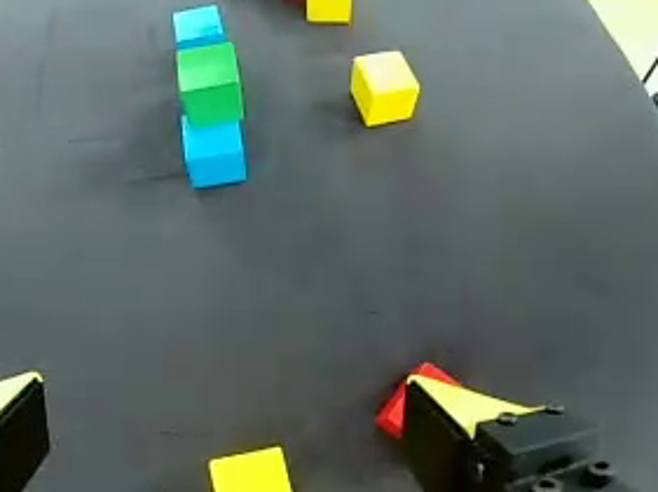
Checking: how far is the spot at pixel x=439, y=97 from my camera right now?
0.306 metres

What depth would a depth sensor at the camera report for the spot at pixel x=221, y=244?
0.255 metres

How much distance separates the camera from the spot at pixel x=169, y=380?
0.224 metres

